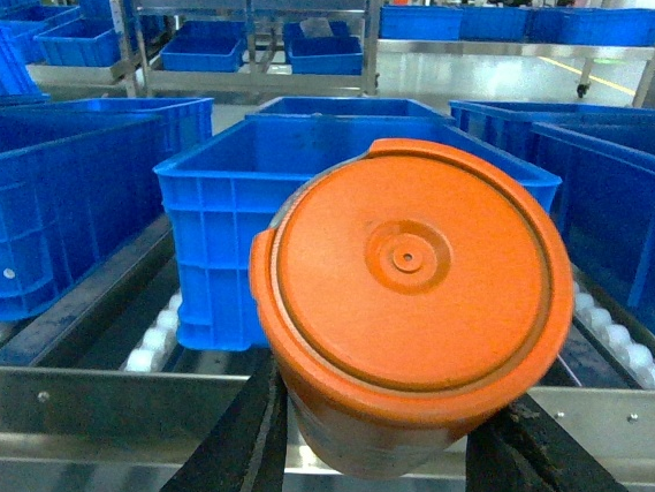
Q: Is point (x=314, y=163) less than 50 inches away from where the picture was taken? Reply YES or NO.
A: YES
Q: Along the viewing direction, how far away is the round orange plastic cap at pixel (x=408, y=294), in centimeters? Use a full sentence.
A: The round orange plastic cap at pixel (x=408, y=294) is at a depth of 6.4 centimeters.
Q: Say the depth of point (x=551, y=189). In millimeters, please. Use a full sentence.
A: From where the picture was taken, point (x=551, y=189) is about 359 millimeters away.
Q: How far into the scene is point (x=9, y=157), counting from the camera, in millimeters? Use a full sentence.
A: The distance from the camera to point (x=9, y=157) is 401 millimeters.
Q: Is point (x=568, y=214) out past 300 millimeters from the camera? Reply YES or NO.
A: YES
